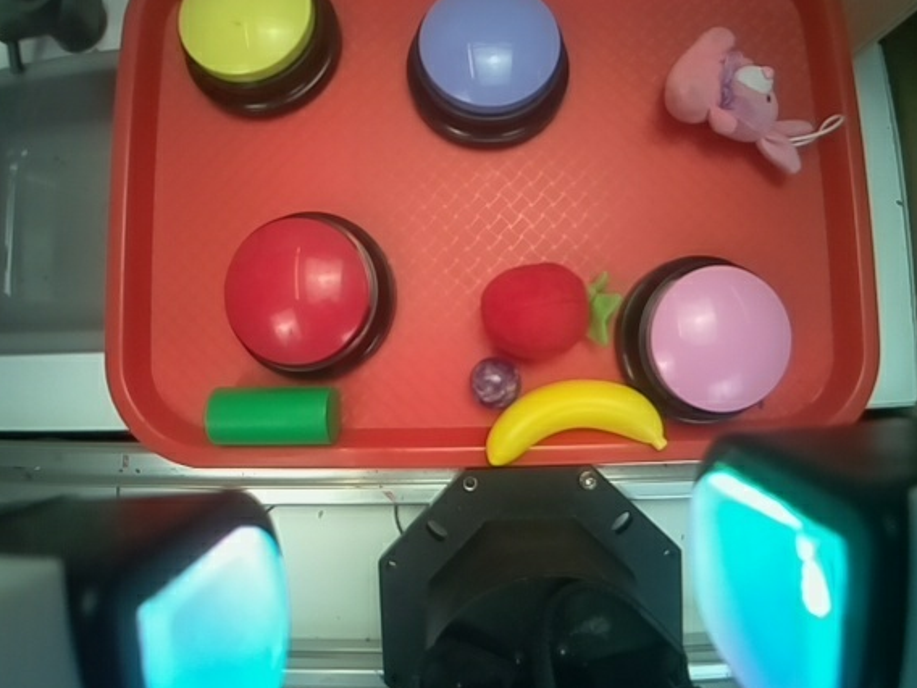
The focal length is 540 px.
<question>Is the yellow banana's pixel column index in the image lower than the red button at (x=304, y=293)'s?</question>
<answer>no</answer>
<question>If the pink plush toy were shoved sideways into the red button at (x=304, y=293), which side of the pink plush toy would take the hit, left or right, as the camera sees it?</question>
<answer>left</answer>
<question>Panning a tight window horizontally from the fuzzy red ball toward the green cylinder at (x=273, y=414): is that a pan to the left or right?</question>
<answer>left</answer>
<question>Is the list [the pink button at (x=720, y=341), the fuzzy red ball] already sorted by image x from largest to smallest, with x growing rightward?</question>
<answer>yes</answer>
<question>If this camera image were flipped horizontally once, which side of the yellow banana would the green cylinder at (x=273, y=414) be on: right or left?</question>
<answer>right</answer>
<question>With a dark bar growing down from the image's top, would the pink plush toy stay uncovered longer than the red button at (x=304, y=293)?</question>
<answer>no</answer>
